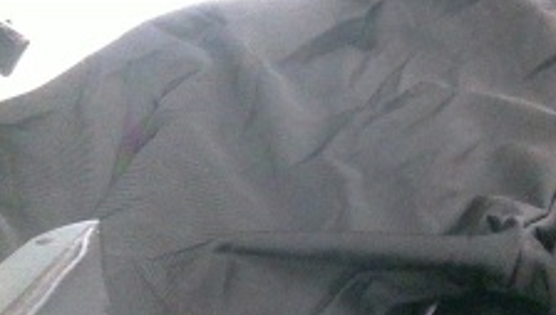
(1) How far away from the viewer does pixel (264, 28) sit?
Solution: About 26.1 centimeters.
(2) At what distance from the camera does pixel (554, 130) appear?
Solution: About 20.4 centimeters.
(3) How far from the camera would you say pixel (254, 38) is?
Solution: About 25.5 centimeters.
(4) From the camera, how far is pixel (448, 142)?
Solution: About 20.2 centimeters.
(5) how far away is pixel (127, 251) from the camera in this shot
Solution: About 17.6 centimeters.
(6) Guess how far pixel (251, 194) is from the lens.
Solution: About 19.0 centimeters.
